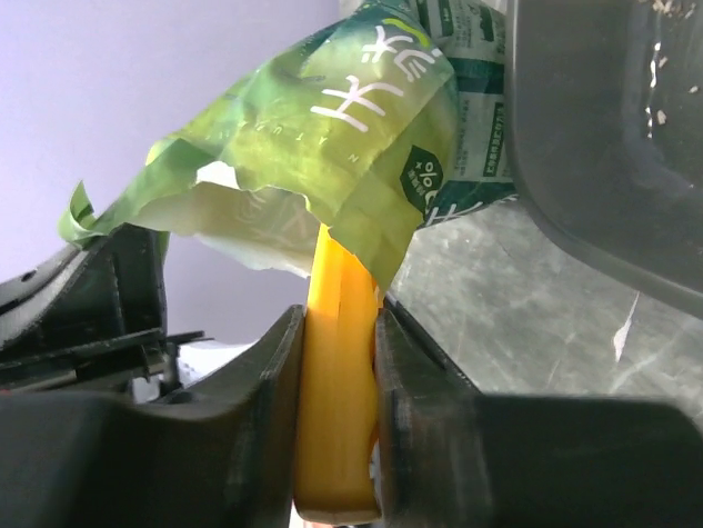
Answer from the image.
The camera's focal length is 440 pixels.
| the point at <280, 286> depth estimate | 75.8 centimeters |
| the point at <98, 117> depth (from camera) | 57.7 centimeters |
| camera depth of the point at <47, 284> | 23.5 centimeters |
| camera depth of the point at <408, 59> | 17.8 centimeters |
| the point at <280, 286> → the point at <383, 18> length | 60.1 centimeters |
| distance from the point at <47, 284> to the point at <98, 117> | 43.4 centimeters |
